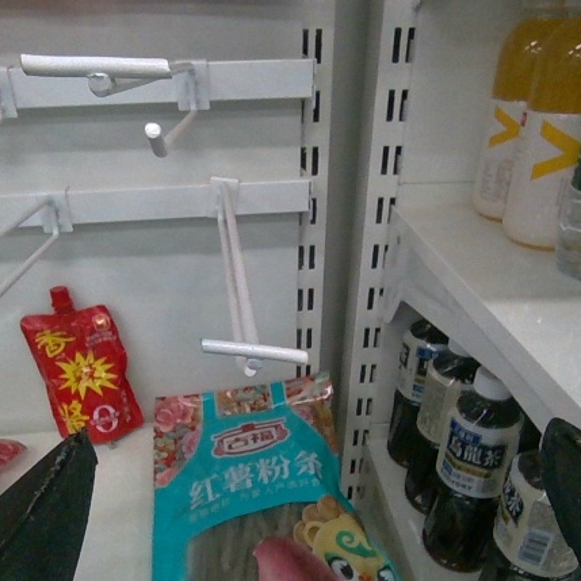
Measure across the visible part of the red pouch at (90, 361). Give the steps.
Real span ~ 9.0 cm
Edges: (44, 378), (124, 349)
Span in pixels = sqrt((124 - 44)**2 + (378 - 349)**2) = 85 px
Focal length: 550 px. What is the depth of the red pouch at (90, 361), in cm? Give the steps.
Depth = focal length * real span / span in pixels = 550 * 9.0 / 85 = 58.2 cm
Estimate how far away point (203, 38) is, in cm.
44.5
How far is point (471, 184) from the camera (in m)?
0.54
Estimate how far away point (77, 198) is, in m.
0.47
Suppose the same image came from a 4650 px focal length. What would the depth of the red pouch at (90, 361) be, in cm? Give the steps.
Depth = focal length * real span / span in pixels = 4650 * 9.0 / 85 = 492.4 cm
